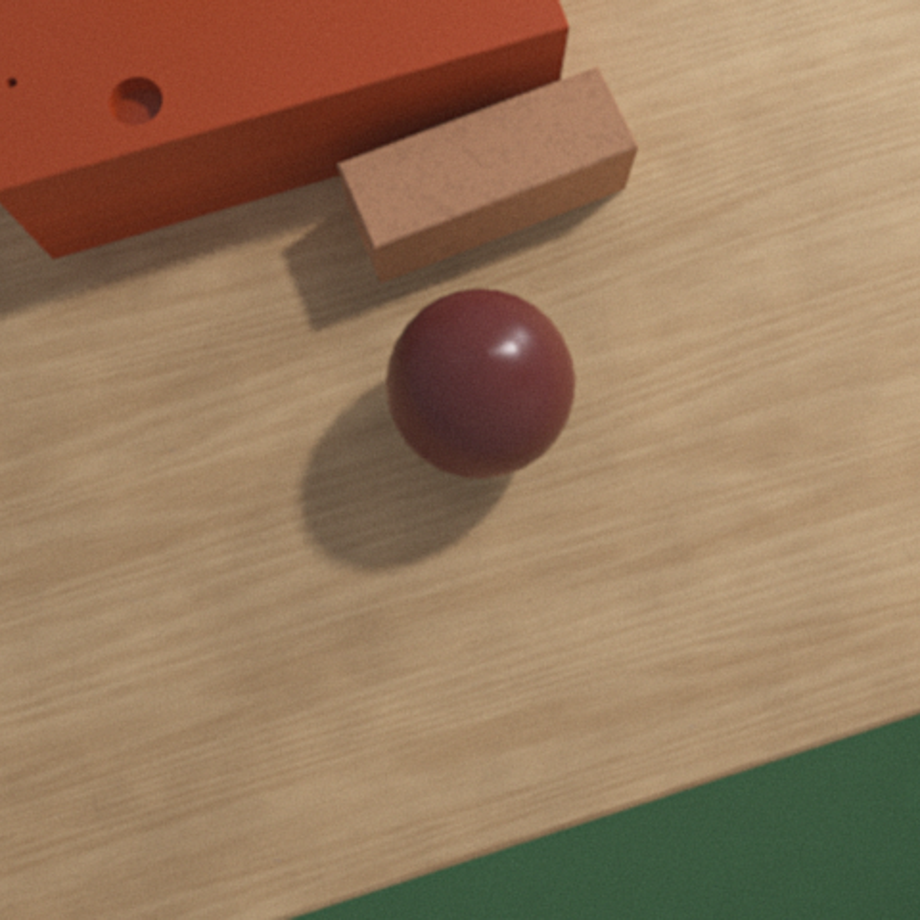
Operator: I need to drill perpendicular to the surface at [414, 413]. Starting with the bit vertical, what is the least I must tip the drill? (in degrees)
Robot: 56
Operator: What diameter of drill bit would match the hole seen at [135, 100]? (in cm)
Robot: 2
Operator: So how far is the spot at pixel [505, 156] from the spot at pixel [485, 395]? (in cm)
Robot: 11
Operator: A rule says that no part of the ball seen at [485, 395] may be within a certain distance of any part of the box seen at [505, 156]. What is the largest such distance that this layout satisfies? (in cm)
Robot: 3
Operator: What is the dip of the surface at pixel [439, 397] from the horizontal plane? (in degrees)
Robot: 35
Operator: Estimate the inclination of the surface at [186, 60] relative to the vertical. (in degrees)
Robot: 90
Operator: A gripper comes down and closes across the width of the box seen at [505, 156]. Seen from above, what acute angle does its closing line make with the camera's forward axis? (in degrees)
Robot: 22
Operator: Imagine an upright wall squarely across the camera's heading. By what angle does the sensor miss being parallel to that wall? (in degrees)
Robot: 77
